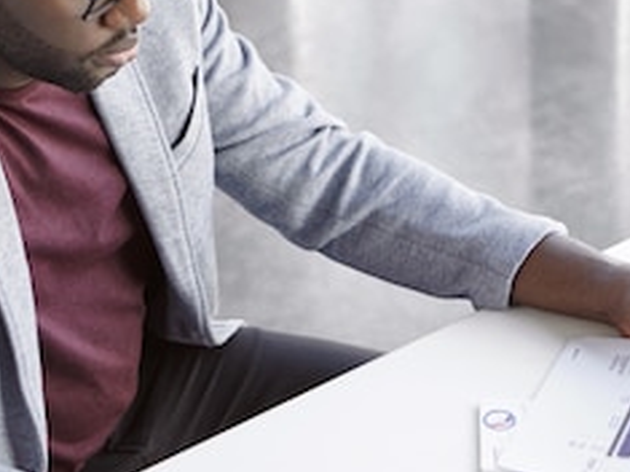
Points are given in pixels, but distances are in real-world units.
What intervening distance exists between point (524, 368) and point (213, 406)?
1.69 ft

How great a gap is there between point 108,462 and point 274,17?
2.31 meters

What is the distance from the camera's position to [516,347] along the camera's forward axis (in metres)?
2.36

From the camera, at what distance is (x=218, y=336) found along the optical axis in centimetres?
270

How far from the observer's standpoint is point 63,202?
2.45m

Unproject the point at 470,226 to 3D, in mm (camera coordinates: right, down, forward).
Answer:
(174, -10, 2502)

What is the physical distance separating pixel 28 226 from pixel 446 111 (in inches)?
84.3

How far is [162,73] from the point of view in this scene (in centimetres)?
249

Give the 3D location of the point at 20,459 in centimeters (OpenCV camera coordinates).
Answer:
(-32, 24, 242)

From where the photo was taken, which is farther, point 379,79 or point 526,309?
point 379,79

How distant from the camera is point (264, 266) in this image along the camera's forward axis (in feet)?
13.3

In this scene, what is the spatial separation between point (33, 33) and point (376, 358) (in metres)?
0.61

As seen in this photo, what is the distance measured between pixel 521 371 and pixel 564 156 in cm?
204

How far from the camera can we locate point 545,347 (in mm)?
2361

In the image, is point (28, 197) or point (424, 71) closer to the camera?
point (28, 197)

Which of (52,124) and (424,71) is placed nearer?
(52,124)

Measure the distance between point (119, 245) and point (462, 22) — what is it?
2339 millimetres

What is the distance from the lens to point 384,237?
2.58 m

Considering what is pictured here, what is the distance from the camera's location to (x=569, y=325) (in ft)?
7.85

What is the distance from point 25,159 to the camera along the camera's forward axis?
2400 mm

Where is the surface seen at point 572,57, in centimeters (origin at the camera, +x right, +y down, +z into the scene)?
(53, -37, 463)
